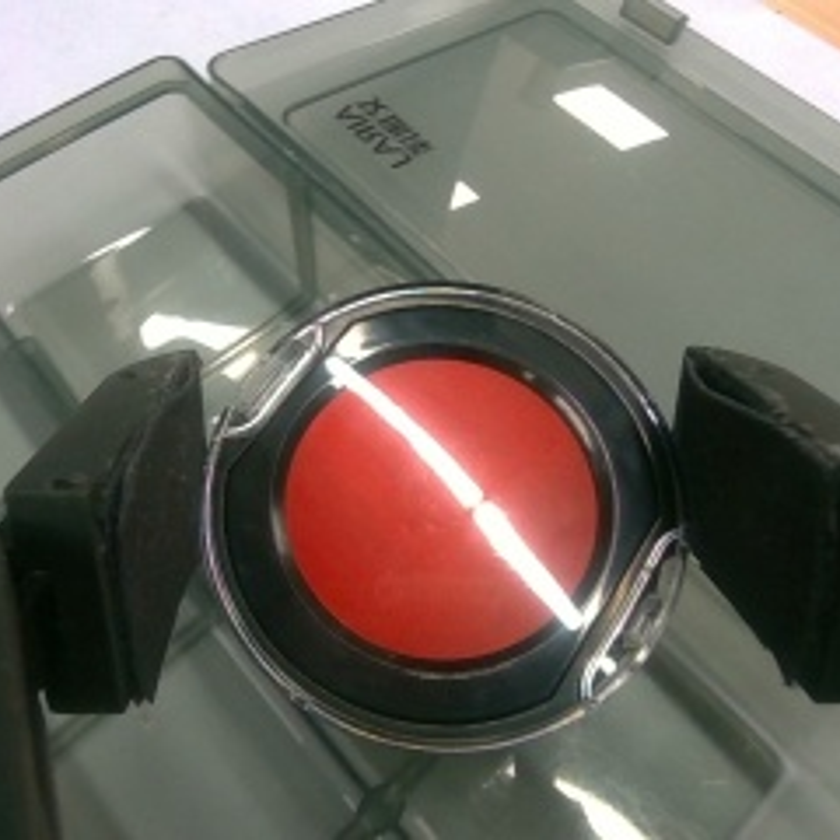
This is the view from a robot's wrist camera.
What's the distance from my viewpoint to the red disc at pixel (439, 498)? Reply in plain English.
In this image, the depth of the red disc at pixel (439, 498) is roughly 3.4 in.
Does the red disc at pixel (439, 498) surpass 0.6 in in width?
yes
